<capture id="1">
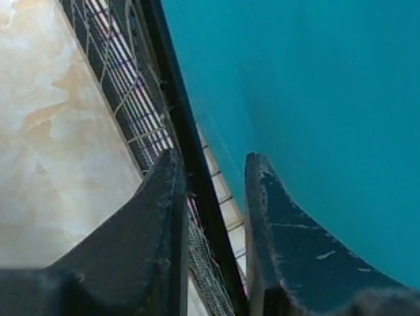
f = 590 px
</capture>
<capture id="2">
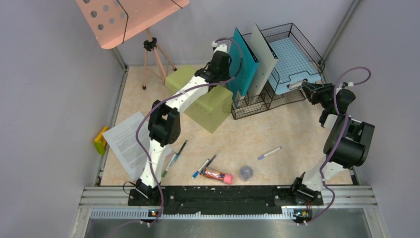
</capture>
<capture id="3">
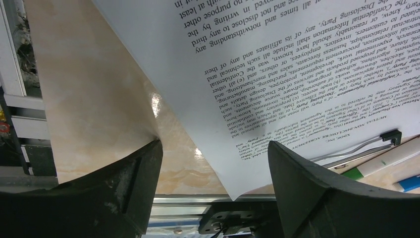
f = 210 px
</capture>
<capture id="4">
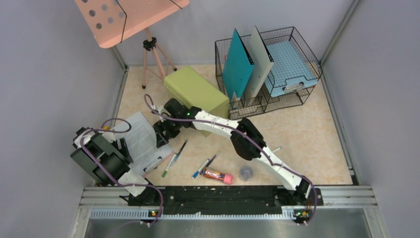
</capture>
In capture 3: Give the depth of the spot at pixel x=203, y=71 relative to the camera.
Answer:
Around 113 mm.
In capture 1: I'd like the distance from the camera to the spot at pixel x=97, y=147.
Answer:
The spot at pixel x=97, y=147 sits about 284 mm away.
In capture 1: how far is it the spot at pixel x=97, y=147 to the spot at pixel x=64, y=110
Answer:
I'd say 23 mm.
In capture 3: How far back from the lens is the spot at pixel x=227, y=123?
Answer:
Roughly 146 mm from the viewpoint.
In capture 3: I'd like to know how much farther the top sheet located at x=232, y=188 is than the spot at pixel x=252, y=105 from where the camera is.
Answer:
The top sheet located at x=232, y=188 is 74 mm farther back.
